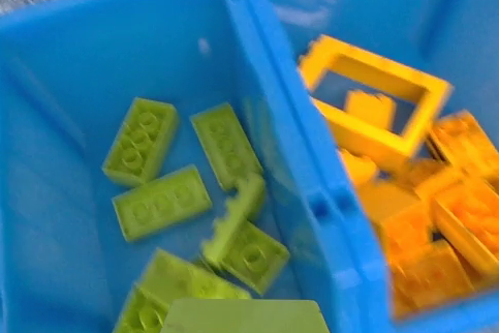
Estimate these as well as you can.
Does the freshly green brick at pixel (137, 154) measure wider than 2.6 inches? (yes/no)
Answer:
No.
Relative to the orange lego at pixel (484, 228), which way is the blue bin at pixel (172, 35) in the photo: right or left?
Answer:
Left.
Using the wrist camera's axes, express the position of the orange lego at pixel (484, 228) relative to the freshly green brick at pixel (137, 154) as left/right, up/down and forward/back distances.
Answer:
8.3 inches to the right, then 2.0 inches down, then 2.6 inches back.
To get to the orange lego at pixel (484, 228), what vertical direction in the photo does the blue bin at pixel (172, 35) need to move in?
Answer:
Down.
